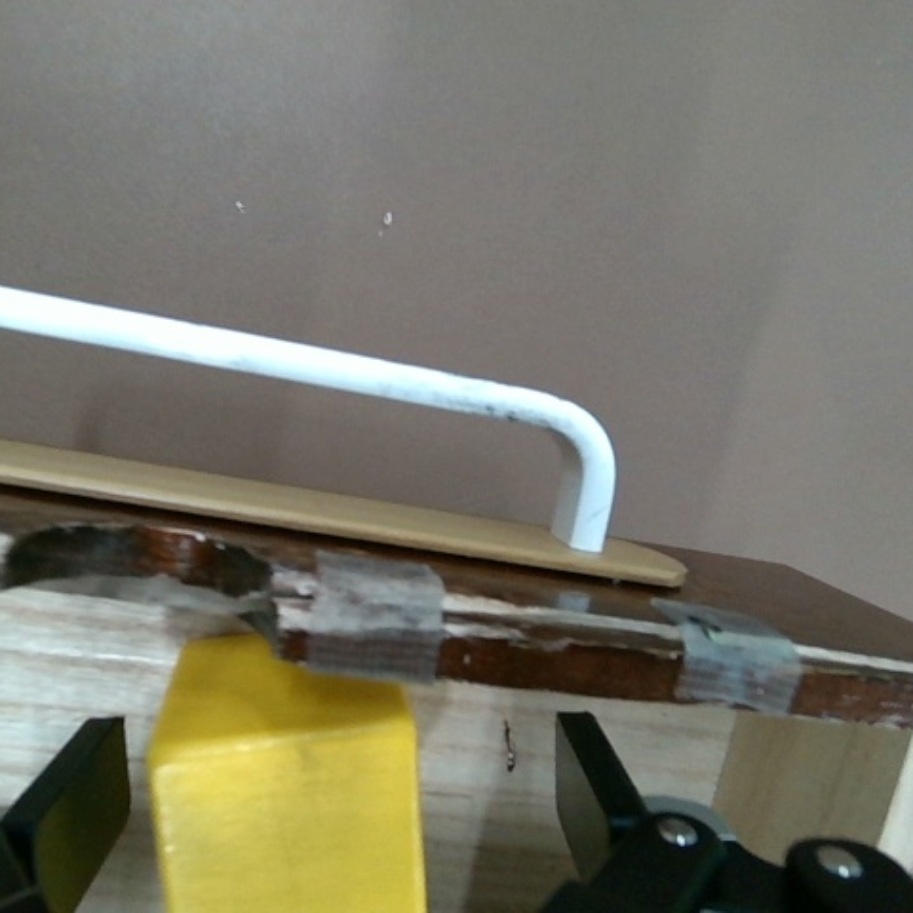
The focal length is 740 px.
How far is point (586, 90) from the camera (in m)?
0.273
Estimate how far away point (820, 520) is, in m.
0.323
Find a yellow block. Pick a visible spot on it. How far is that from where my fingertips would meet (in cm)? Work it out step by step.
Where the fingertips would meet: at (342, 727), depth ≈ 16.4 cm
Yellow block: at (282, 765), depth ≈ 13.1 cm
Forward = object depth − fingertip depth = 13.1 − 16.4 = -3.3 cm
Right of the fingertips ≈ -0.9 cm
Down from the fingertips ≈ -0.5 cm
Distance = √(forward² + right² + down²) = √((-3.3)² + (-0.9)² + (-0.5)²) = 3.5 cm
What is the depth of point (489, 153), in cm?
27.4
